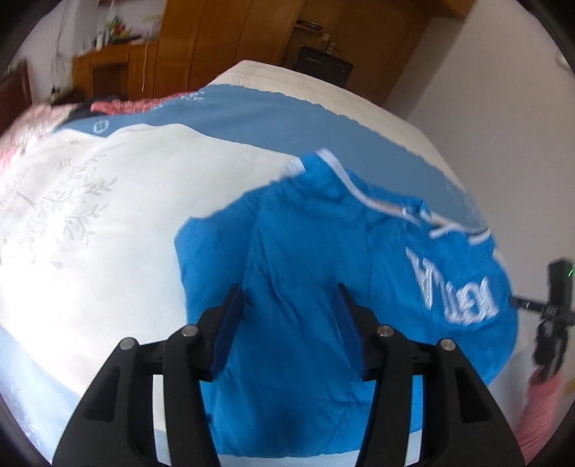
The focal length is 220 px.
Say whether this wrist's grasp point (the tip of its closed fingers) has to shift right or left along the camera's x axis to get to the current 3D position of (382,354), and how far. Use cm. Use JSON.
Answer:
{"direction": "right", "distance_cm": 3.5}

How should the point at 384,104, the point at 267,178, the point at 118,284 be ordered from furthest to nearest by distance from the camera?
the point at 384,104
the point at 267,178
the point at 118,284

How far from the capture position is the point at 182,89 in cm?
148.2

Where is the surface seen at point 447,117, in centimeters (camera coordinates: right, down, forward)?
(127.8, -95.0, 124.0)

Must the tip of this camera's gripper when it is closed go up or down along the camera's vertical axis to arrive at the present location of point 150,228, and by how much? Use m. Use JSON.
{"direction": "up", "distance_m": 0.042}

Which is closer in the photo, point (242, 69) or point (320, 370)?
point (320, 370)

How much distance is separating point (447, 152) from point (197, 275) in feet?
5.981

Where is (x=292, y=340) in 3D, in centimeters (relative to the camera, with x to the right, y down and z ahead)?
(0.2, 6.5, 12.7)

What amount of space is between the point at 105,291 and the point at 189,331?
12.7cm

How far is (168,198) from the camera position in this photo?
20.1 centimetres

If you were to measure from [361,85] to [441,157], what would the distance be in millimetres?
1827

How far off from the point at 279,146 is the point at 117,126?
28.1 cm

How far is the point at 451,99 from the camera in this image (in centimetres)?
117.0

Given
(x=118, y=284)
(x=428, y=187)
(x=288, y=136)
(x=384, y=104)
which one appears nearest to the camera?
(x=118, y=284)

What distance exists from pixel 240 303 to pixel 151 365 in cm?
6.3

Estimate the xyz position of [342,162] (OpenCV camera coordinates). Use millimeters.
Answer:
(93, -126, 360)

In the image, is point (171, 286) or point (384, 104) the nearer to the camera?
point (171, 286)

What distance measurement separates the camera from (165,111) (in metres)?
0.289

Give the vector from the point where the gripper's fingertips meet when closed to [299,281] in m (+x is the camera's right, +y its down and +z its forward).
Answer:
(0.007, -0.003, 0.022)

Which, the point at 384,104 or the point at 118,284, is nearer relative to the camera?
the point at 118,284

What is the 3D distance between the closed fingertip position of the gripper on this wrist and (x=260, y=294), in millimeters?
20

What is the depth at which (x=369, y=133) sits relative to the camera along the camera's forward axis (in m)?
0.527

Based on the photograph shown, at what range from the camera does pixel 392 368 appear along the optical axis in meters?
0.057

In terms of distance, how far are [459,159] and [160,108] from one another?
171.5cm

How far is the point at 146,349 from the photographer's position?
0.218 feet

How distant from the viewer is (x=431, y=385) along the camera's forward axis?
0.054 metres

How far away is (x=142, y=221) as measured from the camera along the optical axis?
0.178 m
